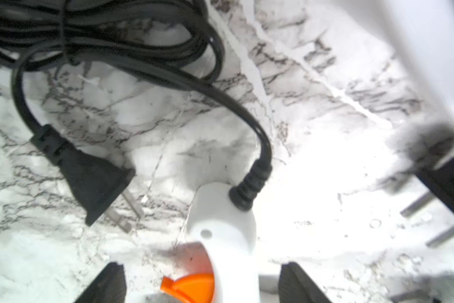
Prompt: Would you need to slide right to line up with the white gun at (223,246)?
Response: Yep.

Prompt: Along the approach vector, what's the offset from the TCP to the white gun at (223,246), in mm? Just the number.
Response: 10

